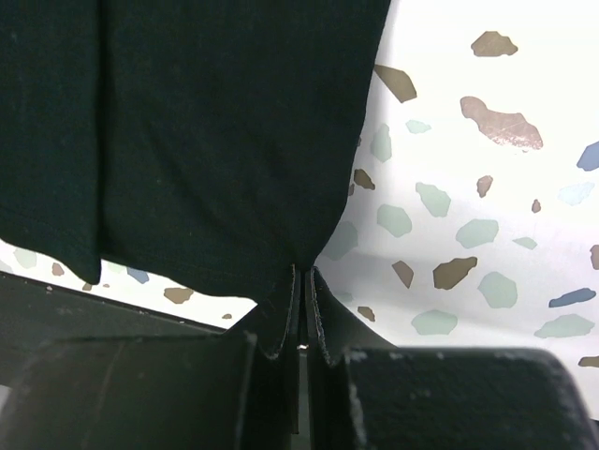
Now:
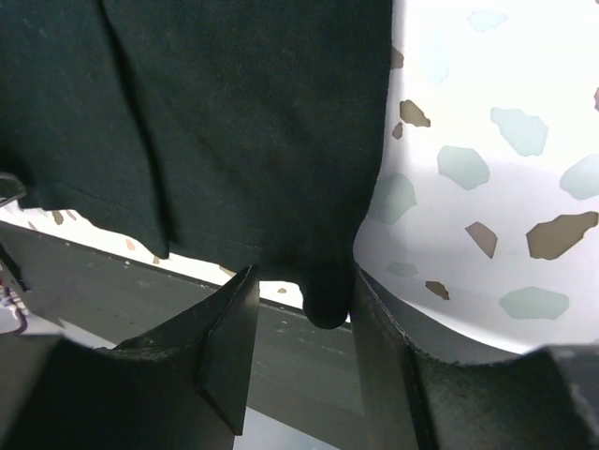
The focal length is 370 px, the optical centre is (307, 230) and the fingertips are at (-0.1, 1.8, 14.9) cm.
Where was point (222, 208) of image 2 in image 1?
[176, 233]
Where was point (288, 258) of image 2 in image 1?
[245, 283]
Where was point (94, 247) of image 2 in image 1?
[7, 271]
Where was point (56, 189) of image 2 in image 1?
out of view
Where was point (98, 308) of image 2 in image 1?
out of view
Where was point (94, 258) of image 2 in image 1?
[4, 283]
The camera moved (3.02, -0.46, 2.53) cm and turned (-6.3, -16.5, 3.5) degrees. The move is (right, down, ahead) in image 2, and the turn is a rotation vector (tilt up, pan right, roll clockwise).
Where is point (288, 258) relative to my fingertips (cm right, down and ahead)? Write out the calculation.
In image 1: (245, 283)
Lens distortion: small
Without the rotation = (245, 283) rotated by (6.3, 16.5, -3.5) degrees = (355, 242)
Parallax in x = 355 - 288 = 67 px
Pixels from centre = 355 - 307 = 48 px
Depth = (focal length * move right - pixels from centre * move ahead) / parallax = (370 * 3.02 - 48 * 2.53) / 67 = (1117.4 - 121.44) / 67 = 995.96 / 67 = 14.9 cm
Right of the camera = (x - centre x) * depth / focal length = (288 - 307) * 14.9 / 370 = -0.8 cm
Down from the camera = (y - centre y) * depth / focal length = (258 - 230) * 14.9 / 370 = 1.1 cm
From the fingertips = (right, down, depth) - fingertips = (-0.8, 1.1, 14.9) - (-0.1, 1.8, 14.9) = (-0.7, -0.7, 0.0) cm
Would closing now pinch that exact spot? maybe
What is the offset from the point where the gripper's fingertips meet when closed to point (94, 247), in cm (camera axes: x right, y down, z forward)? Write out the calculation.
In image 1: (7, 271)
Lens distortion: small
Without the rotation = (7, 271) rotated by (6.3, 16.5, -3.5) degrees = (156, 239)
Parallax in x = 156 - 94 = 62 px
Pixels from centre = 156 - 307 = -151 px
Depth = (focal length * move right - pixels from centre * move ahead) / parallax = (370 * 3.02 - (-151) * 2.53) / 62 = (1117.4 - (-382.03)) / 62 = 1499.43 / 62 = 24.2 cm
Right of the camera ~ -14.1 cm
Down from the camera ~ 1.1 cm
From the fingertips = (right, down, depth) - fingertips = (-14.1, 1.1, 24.2) - (-0.1, 1.8, 14.9) = (-14.0, -0.7, 9.3) cm
Would closing now pinch that exact spot? no
